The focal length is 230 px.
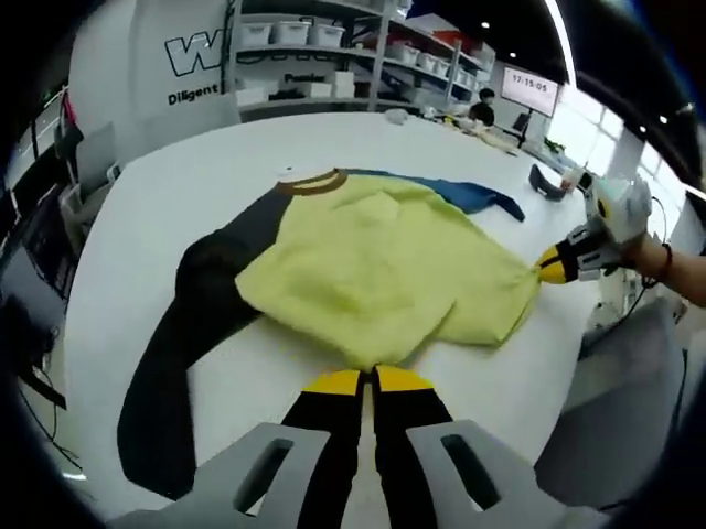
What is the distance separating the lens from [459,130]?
1147mm

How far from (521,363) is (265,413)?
257 mm

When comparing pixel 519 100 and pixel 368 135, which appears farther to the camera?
pixel 519 100

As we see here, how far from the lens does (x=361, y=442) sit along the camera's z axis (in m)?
0.139

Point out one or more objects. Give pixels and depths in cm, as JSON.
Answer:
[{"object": "brown collar", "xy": [312, 183], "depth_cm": 38.7}]

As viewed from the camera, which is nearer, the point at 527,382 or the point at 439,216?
the point at 527,382

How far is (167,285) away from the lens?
20.5cm

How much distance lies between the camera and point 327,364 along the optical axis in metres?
0.183

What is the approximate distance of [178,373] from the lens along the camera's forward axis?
14.2 centimetres

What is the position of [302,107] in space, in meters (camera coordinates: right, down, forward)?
(-0.631, -1.780, 2.174)

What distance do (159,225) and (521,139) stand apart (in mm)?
2542

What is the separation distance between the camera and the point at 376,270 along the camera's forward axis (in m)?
0.225

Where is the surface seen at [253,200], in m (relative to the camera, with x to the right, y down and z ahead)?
(-0.169, -0.103, 0.339)

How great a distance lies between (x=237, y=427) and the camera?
130 mm

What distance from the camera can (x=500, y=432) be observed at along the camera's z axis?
0.143 meters

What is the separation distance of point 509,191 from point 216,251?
27.29 inches

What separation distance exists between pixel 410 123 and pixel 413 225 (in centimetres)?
93.2
